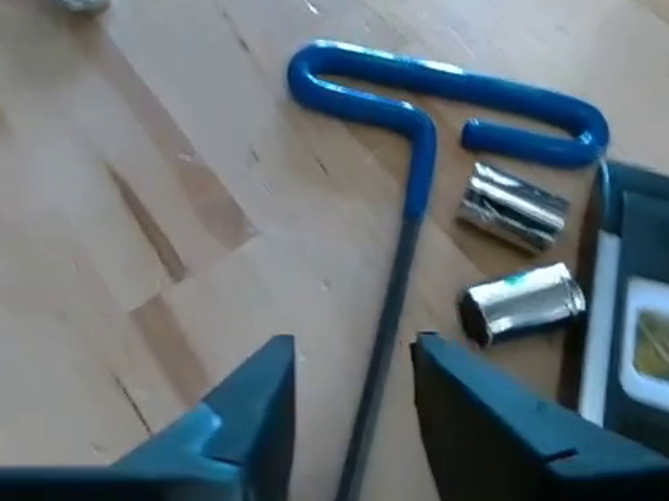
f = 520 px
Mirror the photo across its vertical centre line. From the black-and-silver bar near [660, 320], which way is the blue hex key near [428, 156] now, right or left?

right

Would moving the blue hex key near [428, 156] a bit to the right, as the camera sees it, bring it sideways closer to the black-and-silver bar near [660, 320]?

yes

